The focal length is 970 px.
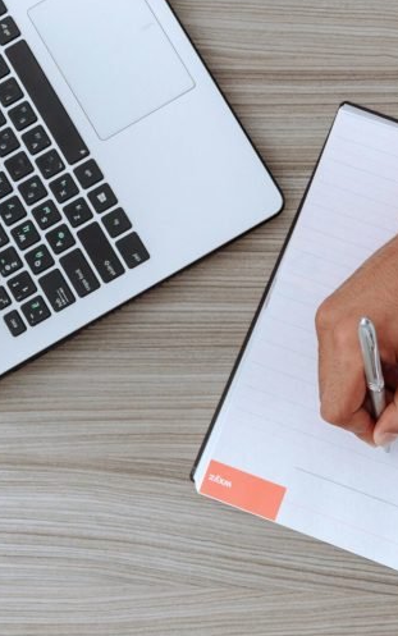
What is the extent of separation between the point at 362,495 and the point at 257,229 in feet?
0.69

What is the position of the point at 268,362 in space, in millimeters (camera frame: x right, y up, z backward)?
(52, -33, -727)

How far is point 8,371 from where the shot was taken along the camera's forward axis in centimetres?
74

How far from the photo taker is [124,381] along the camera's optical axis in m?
0.75

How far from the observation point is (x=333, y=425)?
0.71m

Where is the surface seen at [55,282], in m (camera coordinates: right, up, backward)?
(-0.11, 0.03, -0.72)

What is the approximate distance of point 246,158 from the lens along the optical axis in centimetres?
72

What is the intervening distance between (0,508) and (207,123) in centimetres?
34

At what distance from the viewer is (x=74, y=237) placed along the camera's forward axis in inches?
28.4

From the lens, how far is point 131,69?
0.73 meters

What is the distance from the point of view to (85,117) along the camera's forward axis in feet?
2.40

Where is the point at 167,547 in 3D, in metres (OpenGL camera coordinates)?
(-0.02, -0.18, -0.76)

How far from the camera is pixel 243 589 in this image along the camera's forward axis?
75 centimetres

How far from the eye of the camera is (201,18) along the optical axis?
74cm

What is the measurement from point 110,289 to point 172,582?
23 centimetres

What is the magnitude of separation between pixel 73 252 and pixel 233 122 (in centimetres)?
16

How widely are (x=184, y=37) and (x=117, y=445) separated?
0.32 m

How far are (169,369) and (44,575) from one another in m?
0.19
